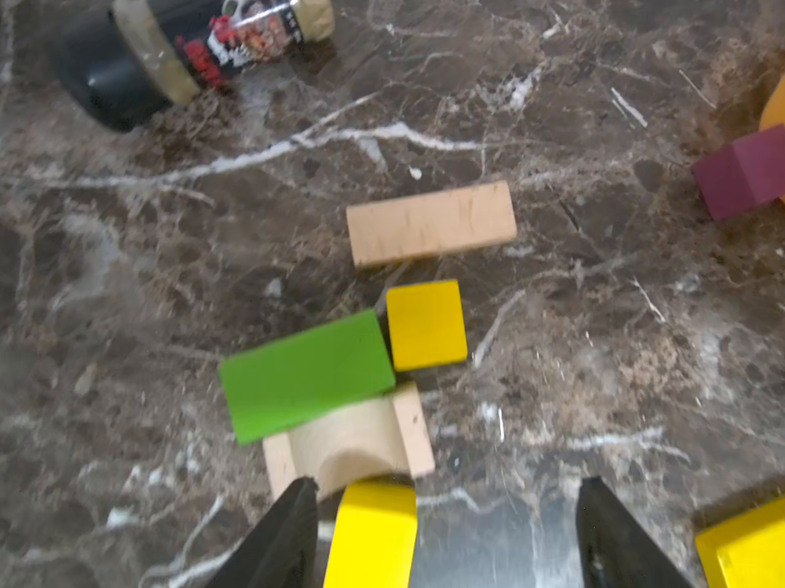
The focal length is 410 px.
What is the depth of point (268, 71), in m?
0.20
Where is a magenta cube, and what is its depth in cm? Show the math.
Position in the image: (752, 170)
Edges: (735, 139), (762, 204)
Size in pixels = sqrt((762 - 735)^2 + (204 - 139)^2) = 70 px
Actual size: about 3.0 cm
Distance = focal length * actual size / size in pixels = 410 * 3.0 / 70 = 17.6 cm
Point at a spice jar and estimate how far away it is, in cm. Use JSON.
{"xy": [193, 36], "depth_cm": 16.3}
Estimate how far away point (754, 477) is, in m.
0.20
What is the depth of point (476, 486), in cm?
18.5
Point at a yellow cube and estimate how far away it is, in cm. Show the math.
Position in the image: (372, 548)
Edges: (333, 537), (413, 550)
Size in pixels = sqrt((413 - 333)^2 + (550 - 537)^2) = 81 px
Actual size: about 3.0 cm
Distance = focal length * actual size / size in pixels = 410 * 3.0 / 81 = 15.2 cm
